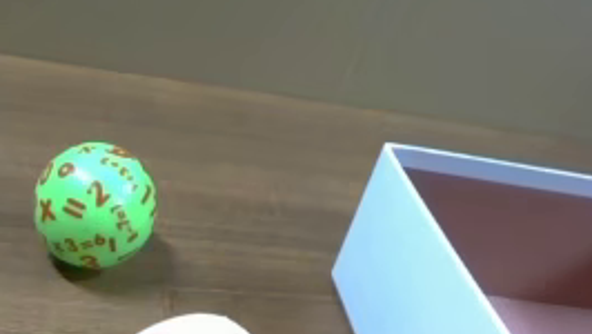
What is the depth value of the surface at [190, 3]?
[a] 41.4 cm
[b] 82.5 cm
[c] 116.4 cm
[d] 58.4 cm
d
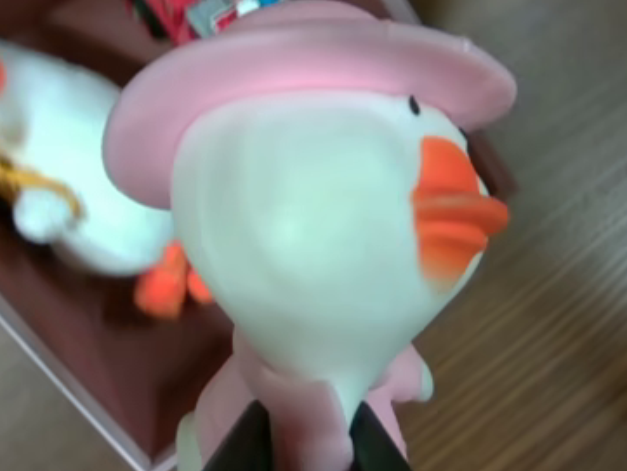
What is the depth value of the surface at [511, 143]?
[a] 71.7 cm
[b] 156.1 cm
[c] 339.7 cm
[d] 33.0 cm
d
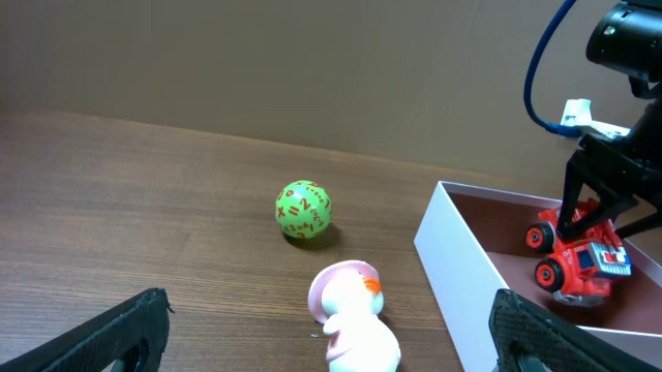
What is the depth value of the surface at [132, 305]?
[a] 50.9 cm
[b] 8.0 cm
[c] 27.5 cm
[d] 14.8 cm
b
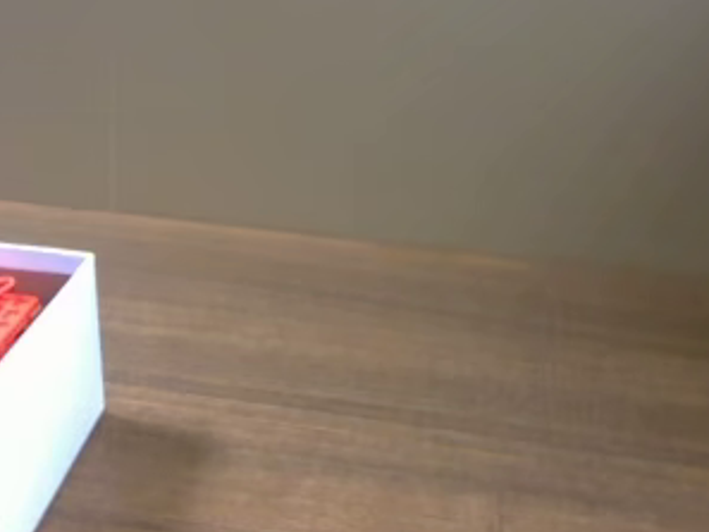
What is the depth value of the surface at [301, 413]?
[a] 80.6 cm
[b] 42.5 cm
b
